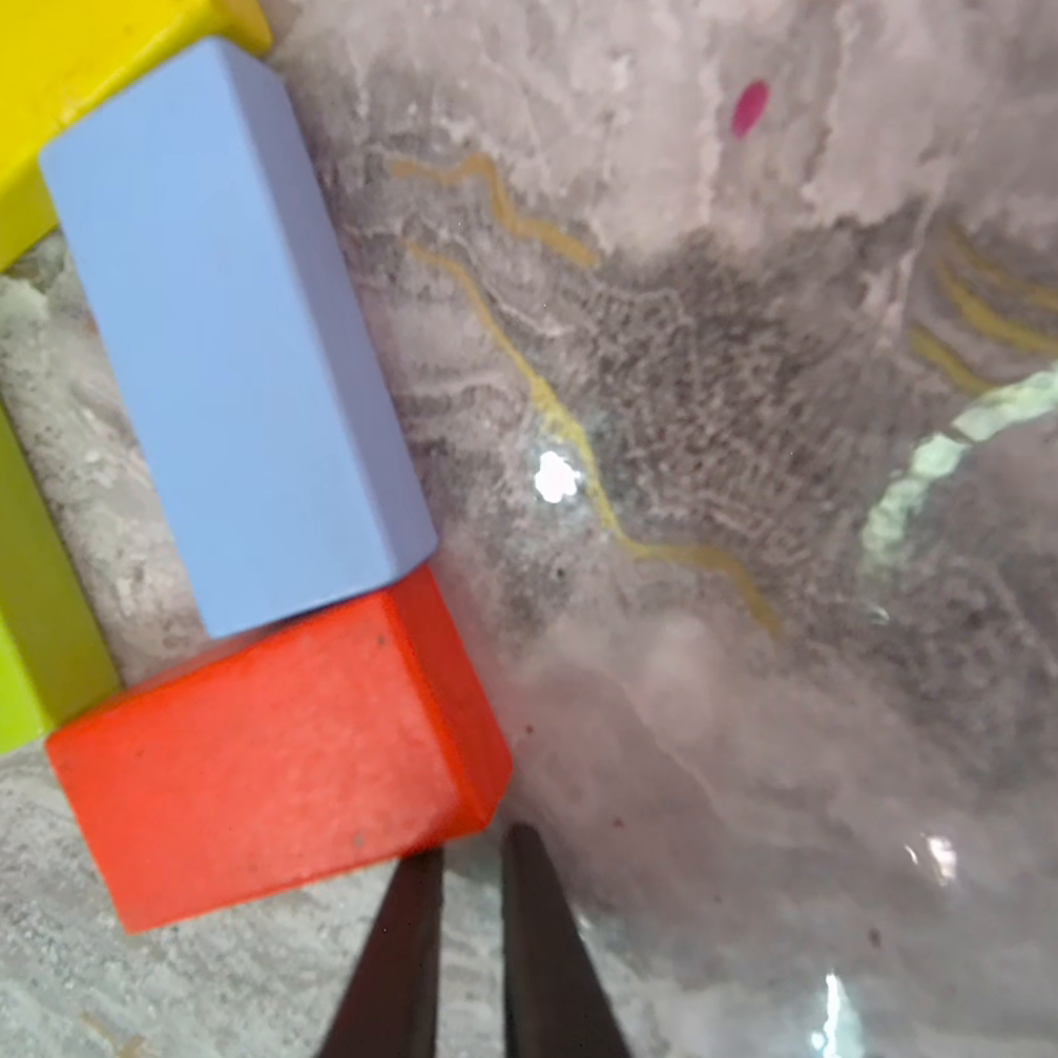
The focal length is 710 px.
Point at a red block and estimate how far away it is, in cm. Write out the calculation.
Position in the image: (307, 758)
Opposite edges: (236, 653), (330, 874)
Span in the image = sqrt((330 - 236)^2 + (874 - 653)^2) = 240 px
Physical span ≈ 2.9 cm
Distance from the camera = focal length * physical span / span in the image = 710 * 2.9 / 240 = 8.6 cm
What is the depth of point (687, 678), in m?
0.09
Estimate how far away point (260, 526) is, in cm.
8.5
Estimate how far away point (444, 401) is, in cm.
9.1
